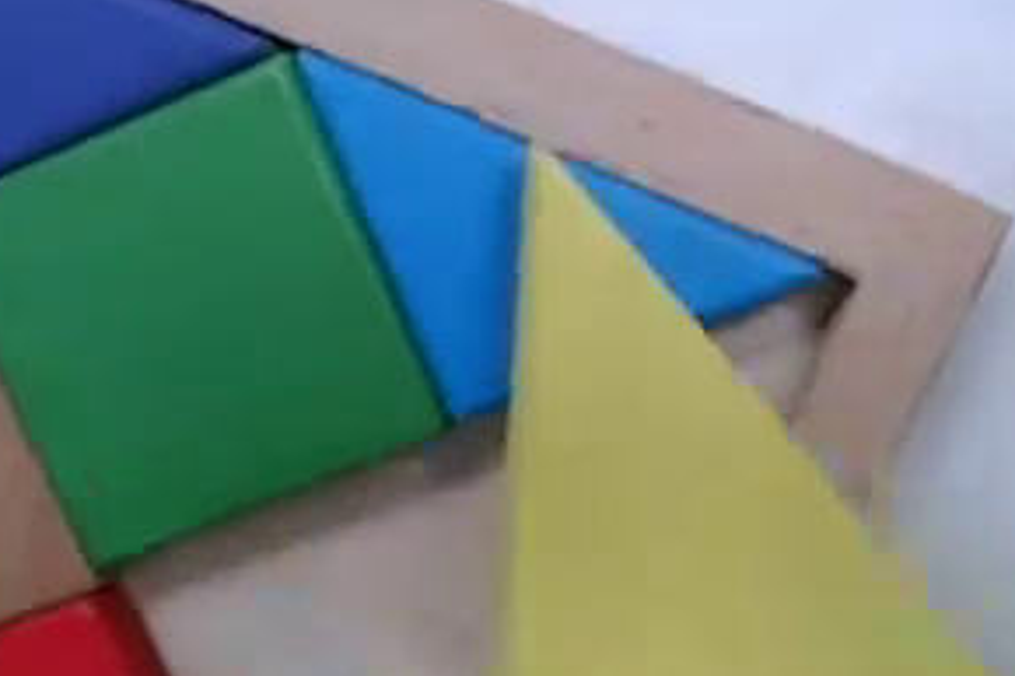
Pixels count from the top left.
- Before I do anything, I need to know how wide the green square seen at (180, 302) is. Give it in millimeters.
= 33
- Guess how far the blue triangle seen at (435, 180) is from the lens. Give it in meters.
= 0.126
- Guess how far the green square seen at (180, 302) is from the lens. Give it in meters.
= 0.130
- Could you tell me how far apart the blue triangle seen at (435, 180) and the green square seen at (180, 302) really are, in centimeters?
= 2.3
